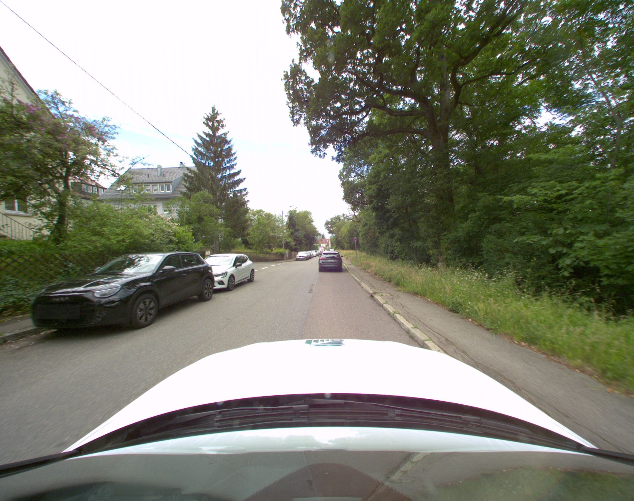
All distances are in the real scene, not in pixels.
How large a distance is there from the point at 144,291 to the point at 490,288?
768cm

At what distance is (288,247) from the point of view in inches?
1660

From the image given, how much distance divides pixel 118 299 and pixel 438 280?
25.5ft

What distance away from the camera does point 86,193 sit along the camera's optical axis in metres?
8.33

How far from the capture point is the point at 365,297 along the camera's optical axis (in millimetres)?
7667

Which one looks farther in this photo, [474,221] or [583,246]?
[474,221]

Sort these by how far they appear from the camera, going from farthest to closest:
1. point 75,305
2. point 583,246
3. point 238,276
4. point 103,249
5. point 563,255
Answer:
point 238,276 > point 103,249 > point 563,255 > point 583,246 > point 75,305

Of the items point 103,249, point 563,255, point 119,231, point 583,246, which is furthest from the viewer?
point 119,231

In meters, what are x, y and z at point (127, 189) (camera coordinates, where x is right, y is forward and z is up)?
(-7.43, 9.07, 2.23)

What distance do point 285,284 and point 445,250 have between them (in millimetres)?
8794

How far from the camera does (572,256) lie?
214 inches

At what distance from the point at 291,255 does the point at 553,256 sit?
38518mm

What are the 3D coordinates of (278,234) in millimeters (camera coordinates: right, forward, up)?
(-7512, 41733, 2583)

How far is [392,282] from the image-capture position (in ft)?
33.3

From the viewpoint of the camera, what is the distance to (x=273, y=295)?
8009 mm

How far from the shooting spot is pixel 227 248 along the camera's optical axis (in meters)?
28.2

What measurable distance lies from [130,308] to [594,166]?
11.6 meters

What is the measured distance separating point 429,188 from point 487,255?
4.03 m

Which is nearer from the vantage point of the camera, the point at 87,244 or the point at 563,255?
the point at 563,255

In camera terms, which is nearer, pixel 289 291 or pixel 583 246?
pixel 583 246

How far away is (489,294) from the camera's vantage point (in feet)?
17.0

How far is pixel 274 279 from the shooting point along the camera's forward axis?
12.6 m

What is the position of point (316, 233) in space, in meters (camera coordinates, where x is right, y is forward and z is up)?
(-1.38, 72.06, 4.73)
